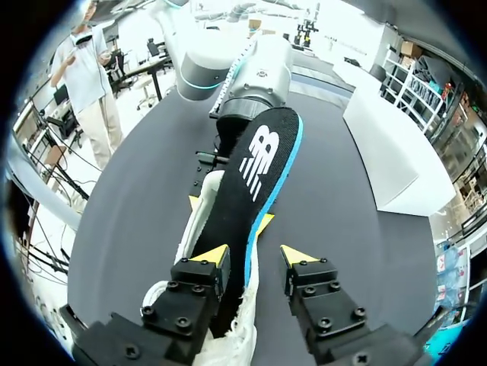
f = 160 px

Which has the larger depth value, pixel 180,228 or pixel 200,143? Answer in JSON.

{"answer": "pixel 200,143"}

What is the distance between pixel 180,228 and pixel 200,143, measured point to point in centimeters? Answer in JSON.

{"answer_cm": 19.7}

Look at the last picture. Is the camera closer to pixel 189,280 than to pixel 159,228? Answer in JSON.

{"answer": true}

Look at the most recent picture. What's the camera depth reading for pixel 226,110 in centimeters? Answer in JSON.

{"answer_cm": 15.3}

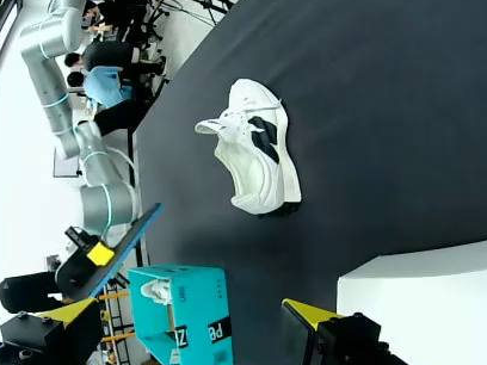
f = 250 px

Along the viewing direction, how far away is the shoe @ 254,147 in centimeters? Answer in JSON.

{"answer_cm": 42.3}

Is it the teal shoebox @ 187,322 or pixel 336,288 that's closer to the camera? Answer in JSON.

{"answer": "pixel 336,288"}

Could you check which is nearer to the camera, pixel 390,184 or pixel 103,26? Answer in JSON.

{"answer": "pixel 390,184"}

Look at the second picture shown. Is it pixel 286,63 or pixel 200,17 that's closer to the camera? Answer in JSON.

{"answer": "pixel 286,63"}

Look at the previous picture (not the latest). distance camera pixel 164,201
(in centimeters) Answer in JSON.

{"answer_cm": 25.1}

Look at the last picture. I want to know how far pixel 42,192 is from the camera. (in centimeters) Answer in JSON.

{"answer_cm": 252.2}

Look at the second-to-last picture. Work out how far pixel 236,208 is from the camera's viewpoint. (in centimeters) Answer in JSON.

{"answer_cm": 12.1}

